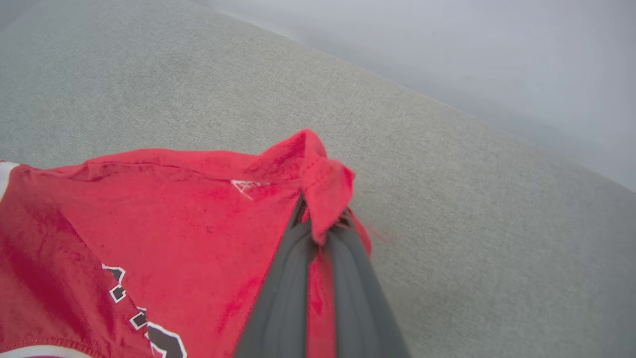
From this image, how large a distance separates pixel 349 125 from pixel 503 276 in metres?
0.216

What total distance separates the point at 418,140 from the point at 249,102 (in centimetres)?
20.8

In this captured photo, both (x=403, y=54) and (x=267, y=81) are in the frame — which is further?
(x=403, y=54)

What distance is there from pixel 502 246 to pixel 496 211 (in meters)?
0.036

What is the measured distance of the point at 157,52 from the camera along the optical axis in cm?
33.7

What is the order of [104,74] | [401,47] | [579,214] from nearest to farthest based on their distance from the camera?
[579,214] → [104,74] → [401,47]

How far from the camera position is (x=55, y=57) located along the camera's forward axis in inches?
13.37

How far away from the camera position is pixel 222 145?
27.0cm

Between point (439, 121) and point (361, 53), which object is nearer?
point (439, 121)

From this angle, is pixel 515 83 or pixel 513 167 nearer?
pixel 513 167

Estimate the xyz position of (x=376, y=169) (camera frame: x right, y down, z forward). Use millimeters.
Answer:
(66, -8, 261)

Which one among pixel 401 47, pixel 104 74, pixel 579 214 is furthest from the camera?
pixel 401 47

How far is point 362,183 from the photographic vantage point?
0.254 m

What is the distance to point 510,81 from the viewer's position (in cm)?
38.3

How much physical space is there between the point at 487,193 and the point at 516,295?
0.100m

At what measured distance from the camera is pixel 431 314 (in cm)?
20.7

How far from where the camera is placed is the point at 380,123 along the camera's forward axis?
28.9 centimetres

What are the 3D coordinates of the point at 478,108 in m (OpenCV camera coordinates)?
(0.309, -0.130, 0.451)

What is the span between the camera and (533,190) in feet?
0.847

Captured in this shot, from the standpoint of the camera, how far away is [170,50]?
13.36 inches

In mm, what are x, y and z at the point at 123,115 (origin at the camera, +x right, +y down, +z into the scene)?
(-235, -75, 289)

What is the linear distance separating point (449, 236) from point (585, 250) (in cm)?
14.6

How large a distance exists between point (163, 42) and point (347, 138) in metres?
0.311
